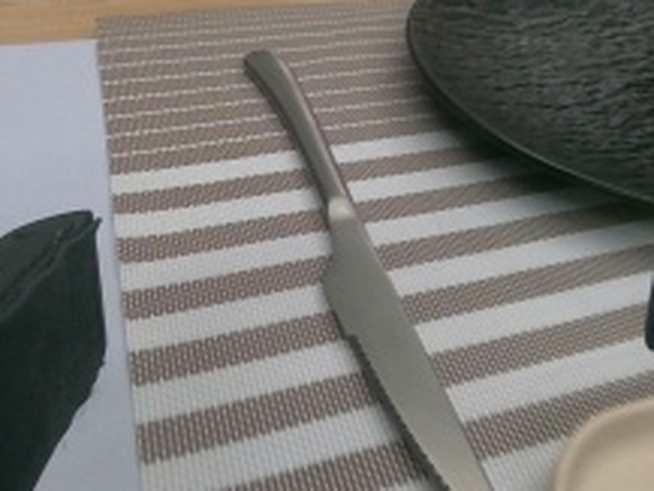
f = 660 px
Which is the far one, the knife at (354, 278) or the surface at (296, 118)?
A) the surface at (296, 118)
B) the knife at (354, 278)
A
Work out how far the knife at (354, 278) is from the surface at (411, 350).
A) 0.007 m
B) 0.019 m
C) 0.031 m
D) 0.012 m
C
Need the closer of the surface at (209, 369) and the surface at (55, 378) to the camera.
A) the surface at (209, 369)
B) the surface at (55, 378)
B
